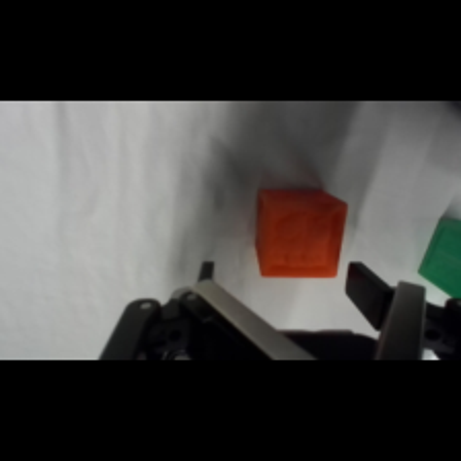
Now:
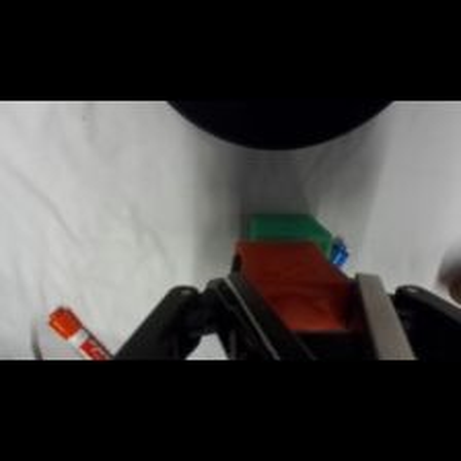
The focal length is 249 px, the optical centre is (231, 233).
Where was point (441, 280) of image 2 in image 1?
out of view
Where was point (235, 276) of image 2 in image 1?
on the gripper
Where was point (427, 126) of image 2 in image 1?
out of view
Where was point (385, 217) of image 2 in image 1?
out of view
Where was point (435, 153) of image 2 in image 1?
out of view
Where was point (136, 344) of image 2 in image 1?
on the gripper
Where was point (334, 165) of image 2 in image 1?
out of view
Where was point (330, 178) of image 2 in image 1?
out of view
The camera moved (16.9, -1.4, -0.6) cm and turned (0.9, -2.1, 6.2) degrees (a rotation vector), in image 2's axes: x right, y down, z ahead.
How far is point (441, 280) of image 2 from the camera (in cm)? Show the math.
Match in image 1: out of view, so can't triangulate
Estimated depth ≈ 23.1 cm
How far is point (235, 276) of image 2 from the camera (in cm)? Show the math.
Match in image 1: it moves with the camera, so can't triangulate
Estimated depth ≈ 11.0 cm
